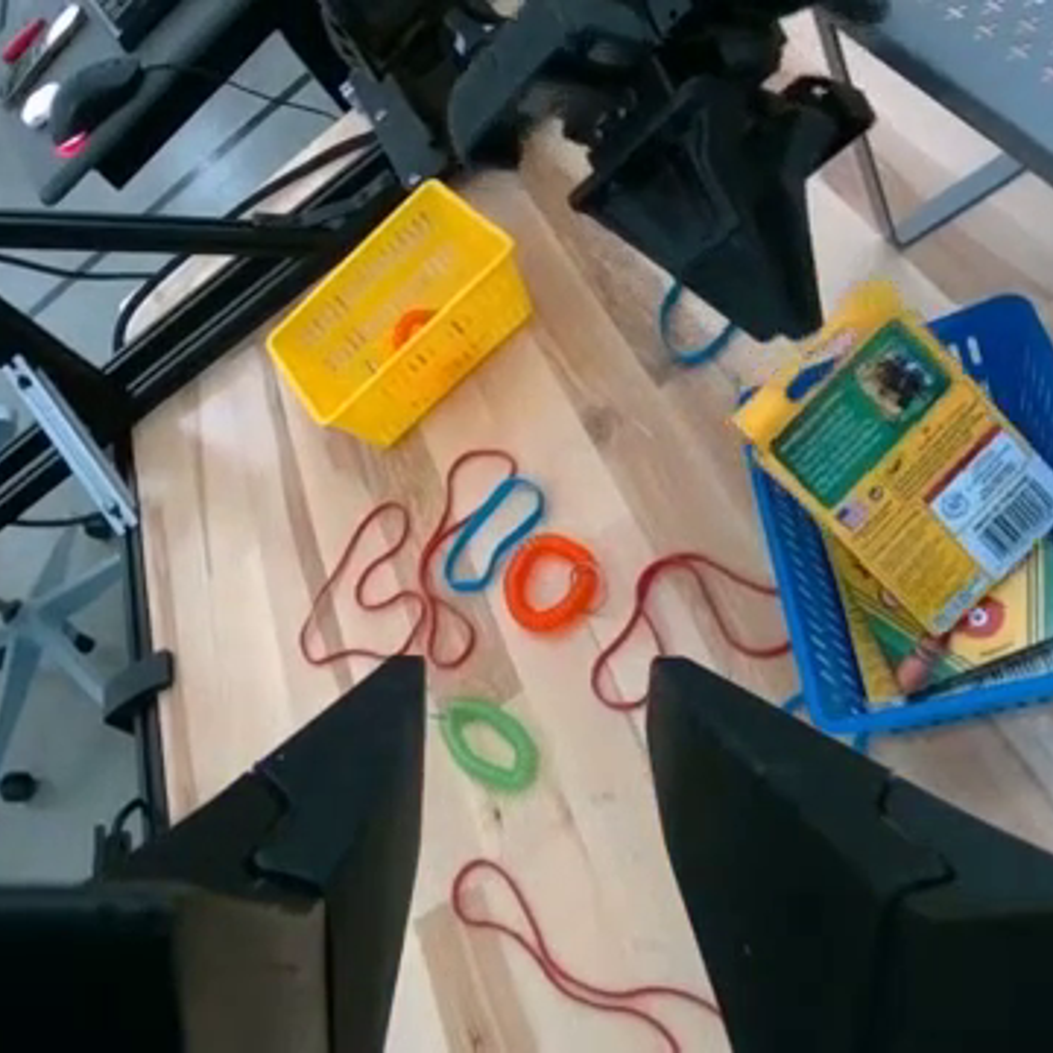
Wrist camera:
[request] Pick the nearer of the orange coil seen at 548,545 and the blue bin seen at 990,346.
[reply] The blue bin is closer to the camera.
